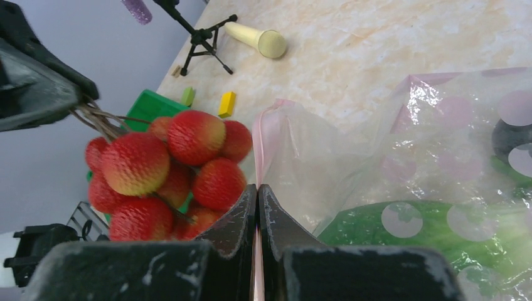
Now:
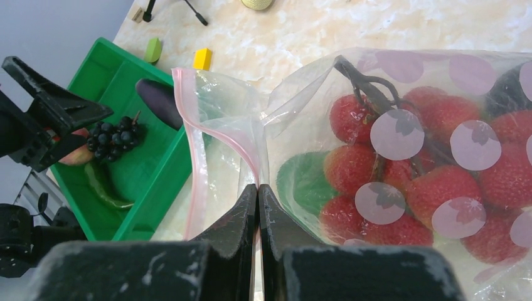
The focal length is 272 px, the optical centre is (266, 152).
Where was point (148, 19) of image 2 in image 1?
[184, 74]
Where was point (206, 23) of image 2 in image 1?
[232, 72]
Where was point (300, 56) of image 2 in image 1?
[309, 90]
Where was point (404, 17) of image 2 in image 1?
[394, 52]
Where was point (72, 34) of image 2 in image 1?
[123, 90]
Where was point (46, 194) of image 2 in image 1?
[90, 221]
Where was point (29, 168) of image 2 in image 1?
[77, 204]
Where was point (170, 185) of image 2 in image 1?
hidden
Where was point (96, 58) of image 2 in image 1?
[141, 105]
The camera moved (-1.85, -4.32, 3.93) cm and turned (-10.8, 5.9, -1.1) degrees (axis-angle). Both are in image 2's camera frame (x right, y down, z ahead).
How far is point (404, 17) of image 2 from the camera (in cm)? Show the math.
Match in image 1: (394, 52)
Lens distortion: small
With the camera's turn undone = (394, 52) rotated by (10.8, -5.9, 1.1) degrees = (373, -3)
Disparity in x = 373 - 404 = -31 px
Pixels from centre = 373 - 266 = 107 px
Depth = (focal length * move right - pixels from centre * move ahead) / disparity = (272 * (-1.85) - 107 * 3.93) / (-31) = (-503.2 - 420.51) / (-31) = -923.71 / (-31) = 29.8 cm
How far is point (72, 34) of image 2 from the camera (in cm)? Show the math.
Match in image 1: (123, 90)
Lens distortion: small
With the camera's turn undone = (123, 90) rotated by (10.8, -5.9, 1.1) degrees = (75, 23)
Disparity in y = 23 - 34 = -11 px
Pixels from centre = 23 - 152 = -129 px
Depth = (focal length * move down - pixels from centre * move ahead) / disparity = (272 * (-4.32) - (-129) * 3.93) / (-11) = (-1175.04 - (-506.97)) / (-11) = -668.07 / (-11) = 60.7 cm
